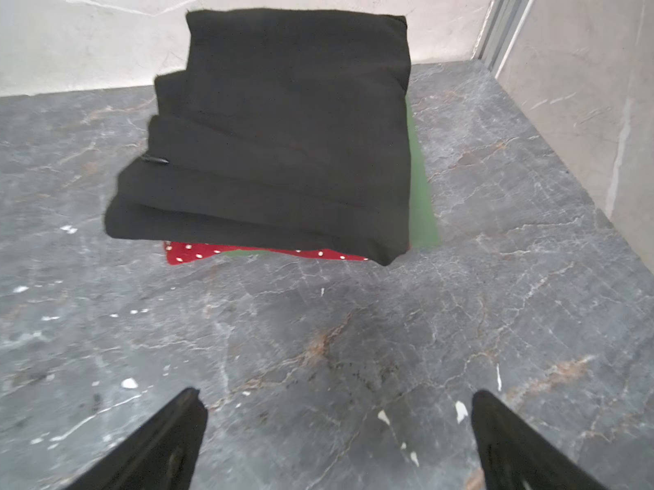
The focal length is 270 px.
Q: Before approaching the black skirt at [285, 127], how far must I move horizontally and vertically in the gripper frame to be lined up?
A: Left by 4.2 cm, up by 7.0 cm
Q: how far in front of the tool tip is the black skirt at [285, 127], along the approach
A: 15.6 cm
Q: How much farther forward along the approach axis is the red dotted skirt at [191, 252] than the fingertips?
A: 12.8 cm
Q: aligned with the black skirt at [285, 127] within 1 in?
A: No
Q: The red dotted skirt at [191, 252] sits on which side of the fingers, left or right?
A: Left
